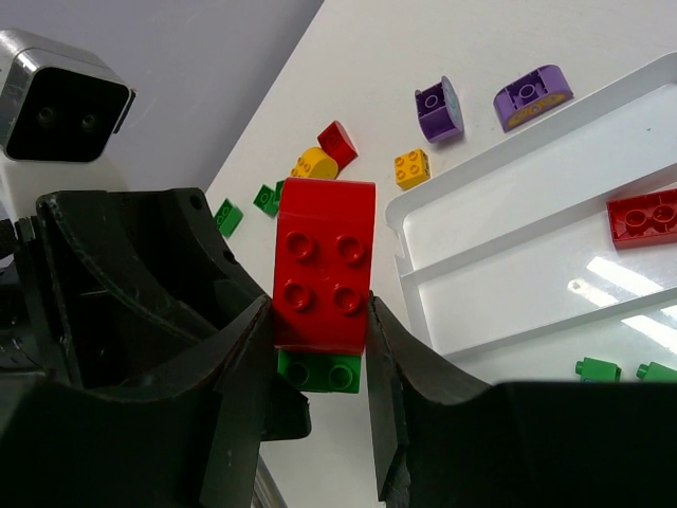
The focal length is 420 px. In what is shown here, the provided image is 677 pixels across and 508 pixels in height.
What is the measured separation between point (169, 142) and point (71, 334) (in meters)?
0.598

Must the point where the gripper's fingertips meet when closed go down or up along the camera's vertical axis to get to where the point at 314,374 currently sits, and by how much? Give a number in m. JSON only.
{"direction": "down", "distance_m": 0.025}

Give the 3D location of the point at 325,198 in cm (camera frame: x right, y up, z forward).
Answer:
(-0.5, 2.1, 14.1)

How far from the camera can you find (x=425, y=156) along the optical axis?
1.454ft

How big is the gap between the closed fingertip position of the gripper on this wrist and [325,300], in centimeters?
1.1

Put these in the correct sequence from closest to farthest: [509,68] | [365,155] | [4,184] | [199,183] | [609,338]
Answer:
[4,184] → [609,338] → [509,68] → [365,155] → [199,183]

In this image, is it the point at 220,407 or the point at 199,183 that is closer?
the point at 220,407

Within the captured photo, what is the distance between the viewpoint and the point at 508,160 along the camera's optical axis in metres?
0.382

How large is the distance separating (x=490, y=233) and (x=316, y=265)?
11.11 inches

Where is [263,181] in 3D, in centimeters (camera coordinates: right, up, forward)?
(-11.2, 11.7, 61.8)

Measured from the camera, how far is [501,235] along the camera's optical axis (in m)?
0.346

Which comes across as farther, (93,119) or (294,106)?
(294,106)

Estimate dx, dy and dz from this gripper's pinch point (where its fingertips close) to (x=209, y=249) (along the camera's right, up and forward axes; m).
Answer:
(-0.054, 0.022, 0.043)

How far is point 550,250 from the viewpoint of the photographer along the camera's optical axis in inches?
13.46

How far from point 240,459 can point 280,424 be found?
0.171ft

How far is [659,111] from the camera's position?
31.9 centimetres

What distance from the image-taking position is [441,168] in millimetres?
433

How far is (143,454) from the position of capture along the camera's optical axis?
0.053 metres

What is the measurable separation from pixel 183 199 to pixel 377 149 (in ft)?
1.108

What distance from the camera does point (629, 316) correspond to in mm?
296

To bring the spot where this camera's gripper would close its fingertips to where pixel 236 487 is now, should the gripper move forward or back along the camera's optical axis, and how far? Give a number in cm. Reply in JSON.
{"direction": "back", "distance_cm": 6.0}

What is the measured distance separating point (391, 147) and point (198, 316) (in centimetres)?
37.7

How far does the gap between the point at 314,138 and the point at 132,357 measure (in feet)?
1.519

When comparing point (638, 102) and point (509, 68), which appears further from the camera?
point (509, 68)

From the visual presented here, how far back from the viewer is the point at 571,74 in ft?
1.223

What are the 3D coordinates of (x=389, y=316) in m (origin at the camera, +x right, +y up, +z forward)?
(0.015, -0.017, 0.122)

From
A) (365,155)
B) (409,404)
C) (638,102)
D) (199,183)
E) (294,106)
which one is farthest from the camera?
(199,183)
